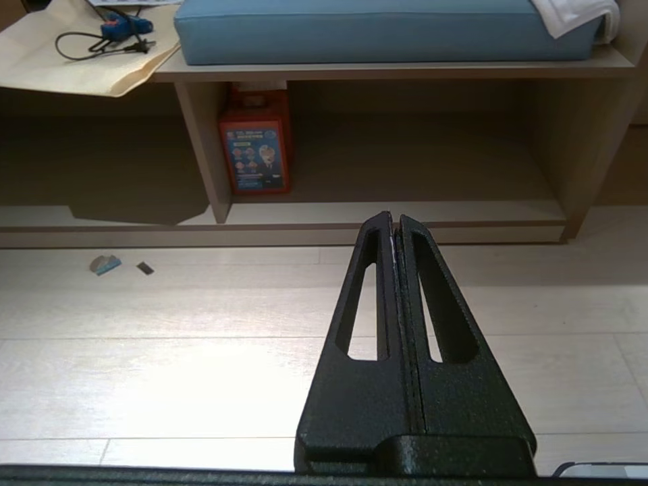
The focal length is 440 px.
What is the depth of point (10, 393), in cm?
78.6
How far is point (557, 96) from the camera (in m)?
1.030
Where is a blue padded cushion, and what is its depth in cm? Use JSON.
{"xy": [235, 31], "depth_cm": 72.3}
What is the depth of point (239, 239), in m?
1.021
